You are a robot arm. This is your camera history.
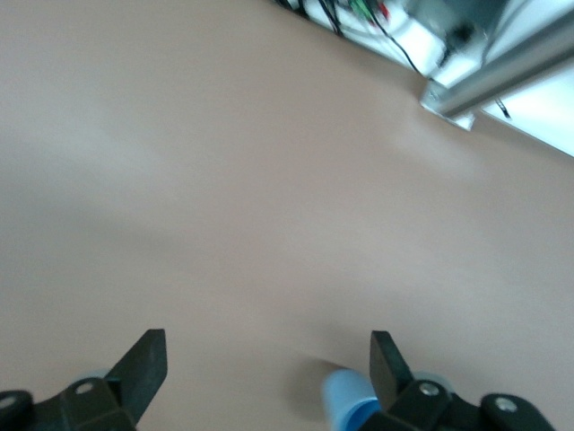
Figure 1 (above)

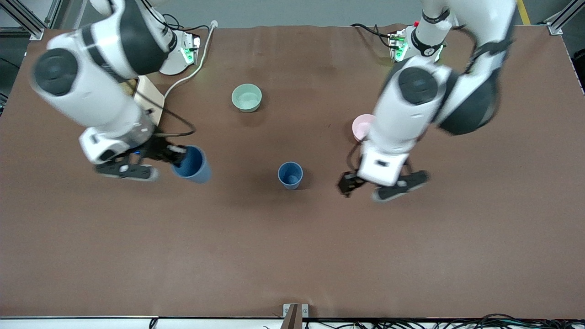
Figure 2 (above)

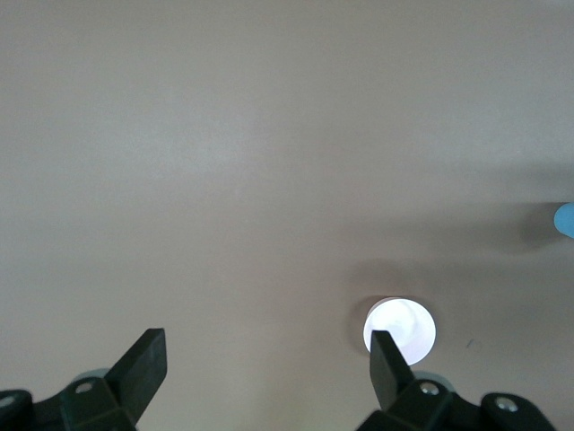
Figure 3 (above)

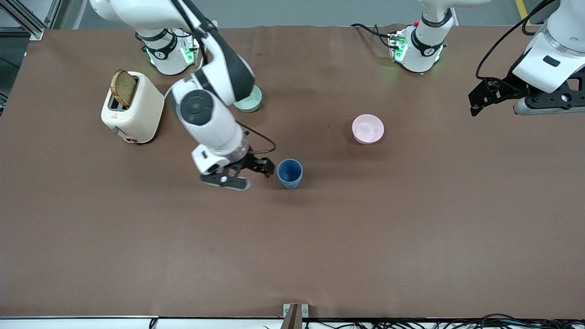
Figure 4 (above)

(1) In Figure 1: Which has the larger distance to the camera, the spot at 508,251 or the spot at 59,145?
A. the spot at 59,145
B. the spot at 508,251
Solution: B.
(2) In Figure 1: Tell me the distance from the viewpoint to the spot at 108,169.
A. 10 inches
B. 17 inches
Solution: B.
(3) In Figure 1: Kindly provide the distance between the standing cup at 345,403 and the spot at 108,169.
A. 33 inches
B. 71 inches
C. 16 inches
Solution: C.
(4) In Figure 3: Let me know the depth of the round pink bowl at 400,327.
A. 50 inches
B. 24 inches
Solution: B.
